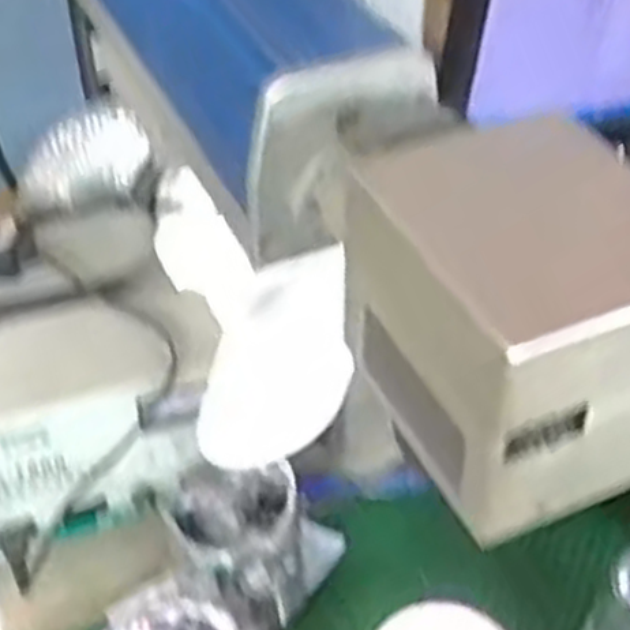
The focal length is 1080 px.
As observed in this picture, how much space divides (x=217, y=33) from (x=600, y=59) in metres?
0.314

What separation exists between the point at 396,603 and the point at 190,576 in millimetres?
140

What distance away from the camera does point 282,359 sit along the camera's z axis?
71.2 centimetres

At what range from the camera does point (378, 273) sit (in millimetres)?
397

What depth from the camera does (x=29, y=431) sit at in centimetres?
72.4

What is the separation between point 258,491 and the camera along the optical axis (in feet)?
2.529

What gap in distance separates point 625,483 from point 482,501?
6.8 centimetres

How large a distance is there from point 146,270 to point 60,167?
13.8 cm

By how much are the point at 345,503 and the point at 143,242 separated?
0.813 feet

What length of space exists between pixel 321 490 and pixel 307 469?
0.060 ft

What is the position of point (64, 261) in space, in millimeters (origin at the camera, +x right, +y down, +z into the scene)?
(-193, -42, 832)

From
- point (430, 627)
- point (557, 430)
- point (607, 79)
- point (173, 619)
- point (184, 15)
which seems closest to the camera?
point (557, 430)

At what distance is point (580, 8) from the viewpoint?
0.675 meters

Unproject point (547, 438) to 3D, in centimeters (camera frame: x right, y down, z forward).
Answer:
(7.7, 4.1, 35.8)

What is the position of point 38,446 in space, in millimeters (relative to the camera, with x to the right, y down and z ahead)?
(-184, 88, 728)

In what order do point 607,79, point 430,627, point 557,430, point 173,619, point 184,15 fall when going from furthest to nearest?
point 607,79 → point 173,619 → point 430,627 → point 184,15 → point 557,430

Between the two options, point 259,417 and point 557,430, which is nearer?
point 557,430

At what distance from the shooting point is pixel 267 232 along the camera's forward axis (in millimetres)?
503

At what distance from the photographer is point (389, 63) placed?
491 millimetres

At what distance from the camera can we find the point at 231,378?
2.328 feet

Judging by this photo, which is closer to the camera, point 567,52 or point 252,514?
point 567,52

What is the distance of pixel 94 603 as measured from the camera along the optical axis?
0.765 metres

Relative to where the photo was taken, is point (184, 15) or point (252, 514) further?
point (252, 514)
